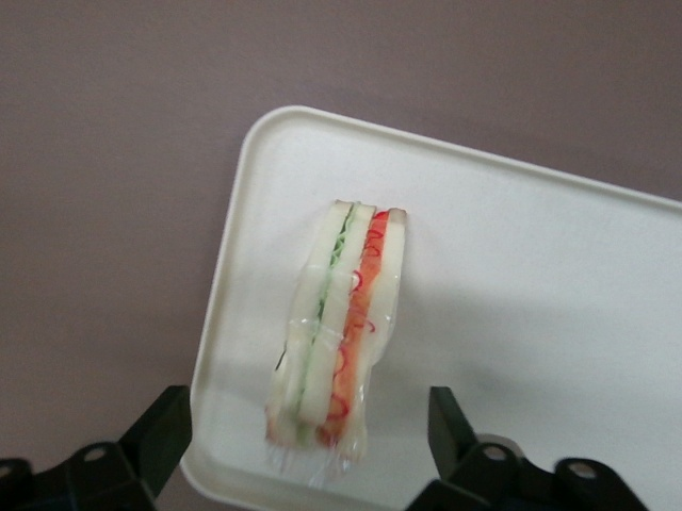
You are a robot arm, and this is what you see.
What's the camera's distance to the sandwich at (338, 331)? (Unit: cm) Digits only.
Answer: 19.4
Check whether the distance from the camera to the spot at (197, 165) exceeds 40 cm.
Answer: no
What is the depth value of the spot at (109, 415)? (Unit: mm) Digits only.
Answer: 292
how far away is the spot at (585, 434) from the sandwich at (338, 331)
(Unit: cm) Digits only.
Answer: 20.3
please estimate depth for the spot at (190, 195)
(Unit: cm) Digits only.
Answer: 27.0
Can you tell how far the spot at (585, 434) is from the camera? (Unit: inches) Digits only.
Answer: 10.9
